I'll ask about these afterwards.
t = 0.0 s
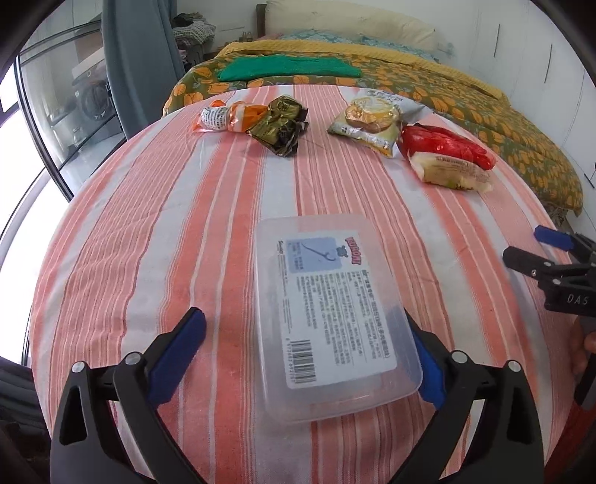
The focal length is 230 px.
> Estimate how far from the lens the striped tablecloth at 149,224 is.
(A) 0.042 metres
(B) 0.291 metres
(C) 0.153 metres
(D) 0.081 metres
C
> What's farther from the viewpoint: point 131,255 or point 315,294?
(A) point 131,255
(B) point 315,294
A
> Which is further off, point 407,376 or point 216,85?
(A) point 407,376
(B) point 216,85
B
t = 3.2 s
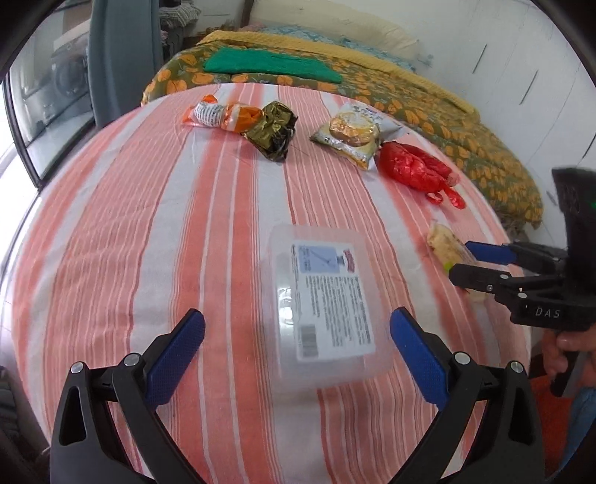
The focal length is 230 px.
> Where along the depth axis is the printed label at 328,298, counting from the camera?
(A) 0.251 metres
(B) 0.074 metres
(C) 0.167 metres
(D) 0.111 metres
D
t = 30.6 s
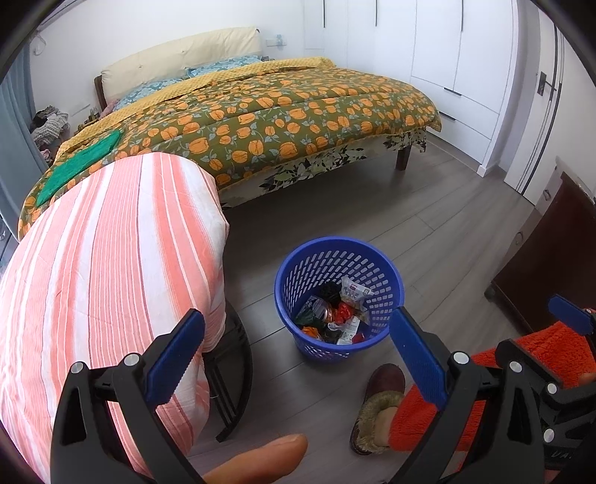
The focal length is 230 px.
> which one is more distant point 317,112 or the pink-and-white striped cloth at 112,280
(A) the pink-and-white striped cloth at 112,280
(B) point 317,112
B
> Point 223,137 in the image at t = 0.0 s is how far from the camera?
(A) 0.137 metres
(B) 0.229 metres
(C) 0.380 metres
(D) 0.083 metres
B
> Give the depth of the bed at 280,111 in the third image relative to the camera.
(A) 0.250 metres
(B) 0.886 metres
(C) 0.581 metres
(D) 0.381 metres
C
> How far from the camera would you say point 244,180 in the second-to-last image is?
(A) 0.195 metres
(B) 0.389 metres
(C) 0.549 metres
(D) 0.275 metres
A
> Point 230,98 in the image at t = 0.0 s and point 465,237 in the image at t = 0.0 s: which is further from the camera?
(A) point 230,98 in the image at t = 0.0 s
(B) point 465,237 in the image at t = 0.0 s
A
